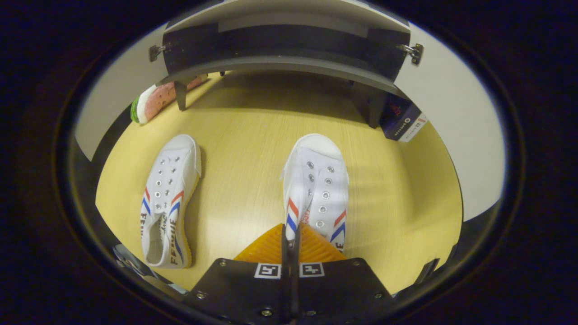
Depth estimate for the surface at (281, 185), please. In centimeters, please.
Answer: 18.6 centimeters.
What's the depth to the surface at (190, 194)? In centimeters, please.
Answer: 15.2 centimeters.
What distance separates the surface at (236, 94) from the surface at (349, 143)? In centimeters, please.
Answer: 29.0 centimeters.
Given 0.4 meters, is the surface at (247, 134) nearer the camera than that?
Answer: Yes.
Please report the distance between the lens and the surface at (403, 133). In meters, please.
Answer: 0.230 meters.
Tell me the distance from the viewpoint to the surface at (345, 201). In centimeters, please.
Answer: 14.2 centimeters.
